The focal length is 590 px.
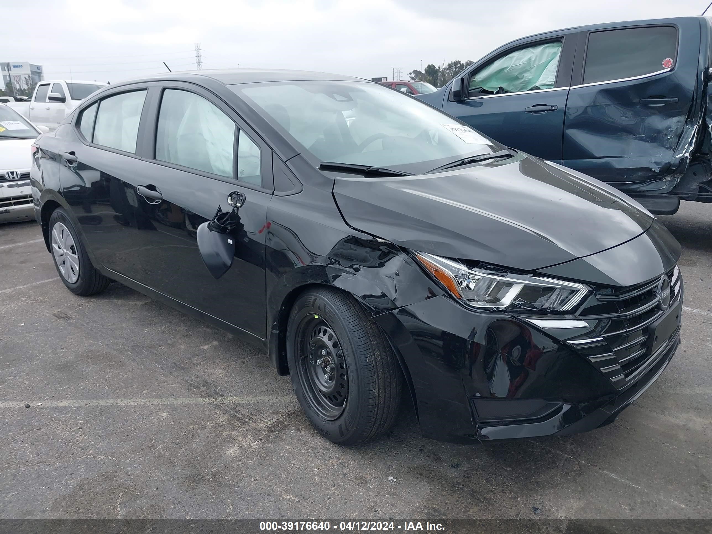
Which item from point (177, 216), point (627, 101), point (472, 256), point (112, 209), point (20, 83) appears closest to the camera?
point (472, 256)

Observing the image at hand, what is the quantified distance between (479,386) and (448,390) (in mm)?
115

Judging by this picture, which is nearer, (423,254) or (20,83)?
(423,254)

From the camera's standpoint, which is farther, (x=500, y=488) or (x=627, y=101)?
(x=627, y=101)

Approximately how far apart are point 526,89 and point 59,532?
16.0ft

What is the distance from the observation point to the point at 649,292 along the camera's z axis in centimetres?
217

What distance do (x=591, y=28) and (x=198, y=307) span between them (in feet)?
13.5

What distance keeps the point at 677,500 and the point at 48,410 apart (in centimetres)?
278

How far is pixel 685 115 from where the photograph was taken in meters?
4.50

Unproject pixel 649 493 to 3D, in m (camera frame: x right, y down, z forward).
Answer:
(1.09, 0.84, 2.17)

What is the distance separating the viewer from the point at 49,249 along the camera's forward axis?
454 centimetres

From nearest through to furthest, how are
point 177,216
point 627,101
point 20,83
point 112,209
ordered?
point 177,216
point 112,209
point 627,101
point 20,83

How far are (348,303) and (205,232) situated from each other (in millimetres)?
906

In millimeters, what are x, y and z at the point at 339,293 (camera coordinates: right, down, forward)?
(-66, 102, 2297)

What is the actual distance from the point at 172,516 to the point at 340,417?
73 cm

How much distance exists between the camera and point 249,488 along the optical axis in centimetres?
227

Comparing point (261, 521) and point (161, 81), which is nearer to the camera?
point (261, 521)

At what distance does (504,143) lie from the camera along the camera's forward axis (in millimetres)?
5379

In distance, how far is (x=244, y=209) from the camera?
266 cm

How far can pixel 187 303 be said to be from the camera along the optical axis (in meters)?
3.18

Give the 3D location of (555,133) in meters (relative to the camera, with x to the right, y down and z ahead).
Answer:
(1.73, -1.15, 5.05)

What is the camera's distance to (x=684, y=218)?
608cm

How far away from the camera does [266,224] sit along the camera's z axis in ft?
8.39
